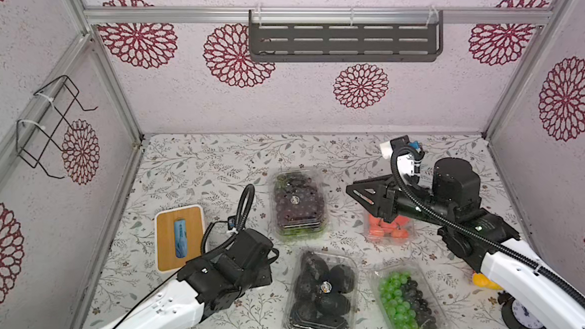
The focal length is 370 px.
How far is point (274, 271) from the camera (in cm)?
94.0
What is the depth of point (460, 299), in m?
0.89
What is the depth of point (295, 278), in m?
0.85
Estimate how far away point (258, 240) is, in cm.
63.2
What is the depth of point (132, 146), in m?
1.27
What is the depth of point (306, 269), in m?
0.87
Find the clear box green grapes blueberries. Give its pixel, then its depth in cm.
(411, 307), 83.2 cm
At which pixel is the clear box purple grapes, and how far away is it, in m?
(299, 199), 0.969 m
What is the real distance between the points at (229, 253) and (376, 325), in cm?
42.8
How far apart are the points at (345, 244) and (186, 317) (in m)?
0.54
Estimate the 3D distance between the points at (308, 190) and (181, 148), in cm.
46.7
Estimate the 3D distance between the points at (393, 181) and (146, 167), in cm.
81.8
